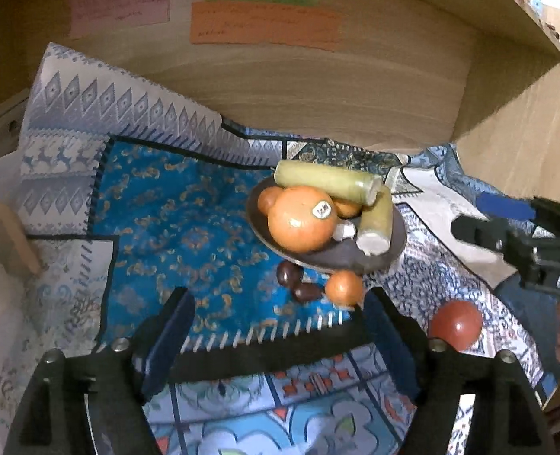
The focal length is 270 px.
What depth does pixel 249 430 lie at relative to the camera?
0.130 meters

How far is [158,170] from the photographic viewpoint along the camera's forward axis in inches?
9.92

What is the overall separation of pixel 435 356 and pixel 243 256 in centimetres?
21.8

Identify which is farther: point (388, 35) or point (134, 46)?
point (388, 35)

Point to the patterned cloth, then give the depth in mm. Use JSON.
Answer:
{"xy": [158, 210], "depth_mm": 280}

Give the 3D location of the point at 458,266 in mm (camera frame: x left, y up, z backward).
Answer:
(-219, -49, -272)

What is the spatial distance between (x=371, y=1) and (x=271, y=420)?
1.635ft

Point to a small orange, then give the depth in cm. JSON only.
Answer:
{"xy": [345, 287], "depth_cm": 21.2}

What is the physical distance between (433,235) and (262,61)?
334mm

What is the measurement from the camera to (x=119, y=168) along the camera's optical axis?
21.9cm

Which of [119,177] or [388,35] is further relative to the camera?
[388,35]

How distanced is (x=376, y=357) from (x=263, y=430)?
0.106m

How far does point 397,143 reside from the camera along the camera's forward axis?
1.495 feet

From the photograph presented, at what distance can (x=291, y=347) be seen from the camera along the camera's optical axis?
190mm

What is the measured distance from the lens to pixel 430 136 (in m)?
0.460

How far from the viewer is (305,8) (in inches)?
10.66

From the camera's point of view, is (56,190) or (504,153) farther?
(504,153)

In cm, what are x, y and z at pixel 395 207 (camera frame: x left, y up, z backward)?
(-15.2, 2.5, -32.7)

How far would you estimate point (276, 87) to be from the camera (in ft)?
1.127
